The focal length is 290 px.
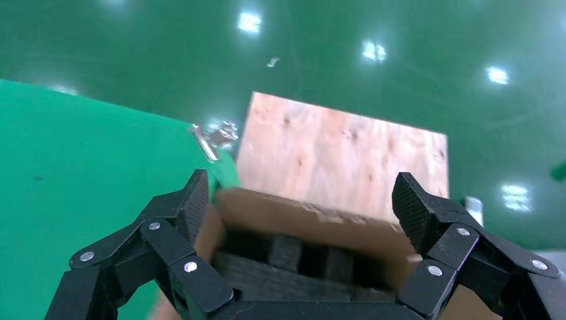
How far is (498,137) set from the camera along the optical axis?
496 millimetres

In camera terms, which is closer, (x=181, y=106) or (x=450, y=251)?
(x=450, y=251)

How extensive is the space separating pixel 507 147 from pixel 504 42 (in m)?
0.205

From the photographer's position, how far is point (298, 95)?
0.494 meters

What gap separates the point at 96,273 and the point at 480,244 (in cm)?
12.1

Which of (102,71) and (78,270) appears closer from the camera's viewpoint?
(78,270)

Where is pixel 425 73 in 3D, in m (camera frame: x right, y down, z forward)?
(0.250, -0.160, 0.516)

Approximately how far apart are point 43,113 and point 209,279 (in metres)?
0.499

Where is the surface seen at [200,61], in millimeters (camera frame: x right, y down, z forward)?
(-146, -177, 502)

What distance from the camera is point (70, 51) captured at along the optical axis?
49.5cm

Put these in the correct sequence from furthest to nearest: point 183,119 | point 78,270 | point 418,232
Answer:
point 183,119 > point 418,232 > point 78,270

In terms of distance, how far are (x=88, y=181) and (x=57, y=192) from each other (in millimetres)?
43

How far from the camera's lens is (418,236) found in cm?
12.1

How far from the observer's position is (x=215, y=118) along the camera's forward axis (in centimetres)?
48.0

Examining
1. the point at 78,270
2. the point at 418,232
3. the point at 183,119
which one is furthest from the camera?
the point at 183,119

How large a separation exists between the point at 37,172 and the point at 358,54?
53.5cm

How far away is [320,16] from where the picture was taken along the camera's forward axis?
53.1 centimetres

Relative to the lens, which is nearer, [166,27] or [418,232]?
[418,232]

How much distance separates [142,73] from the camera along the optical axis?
492 mm

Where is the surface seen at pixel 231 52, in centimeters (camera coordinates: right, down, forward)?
(-9.3, -19.4, 50.8)

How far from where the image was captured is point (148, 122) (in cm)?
43.2

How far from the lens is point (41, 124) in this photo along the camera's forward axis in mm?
424

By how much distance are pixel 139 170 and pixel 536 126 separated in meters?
0.657
